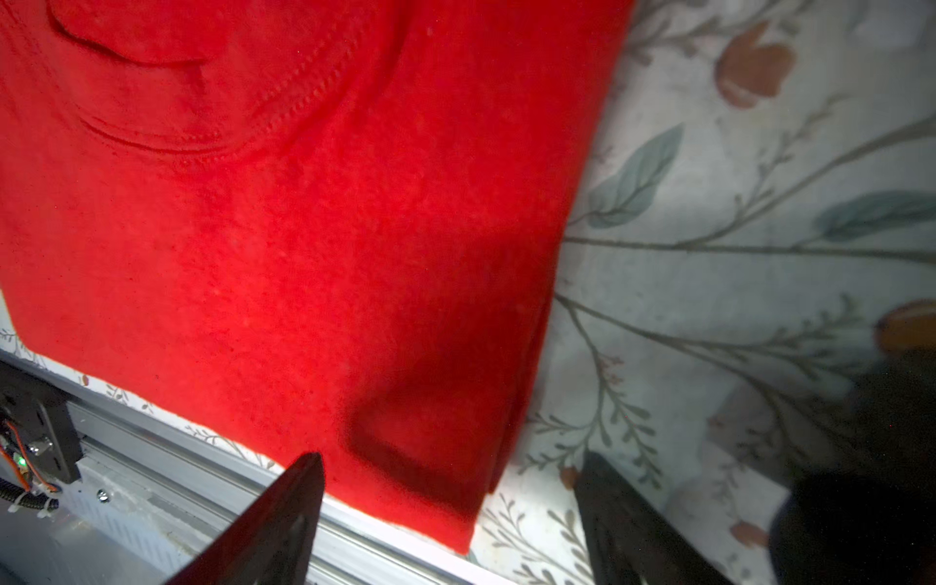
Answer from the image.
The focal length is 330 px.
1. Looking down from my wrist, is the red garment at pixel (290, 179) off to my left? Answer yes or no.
Yes.
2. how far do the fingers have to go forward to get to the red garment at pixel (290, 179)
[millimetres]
30 mm.
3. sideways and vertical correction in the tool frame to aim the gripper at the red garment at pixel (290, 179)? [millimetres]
Left 42 mm, up 71 mm.
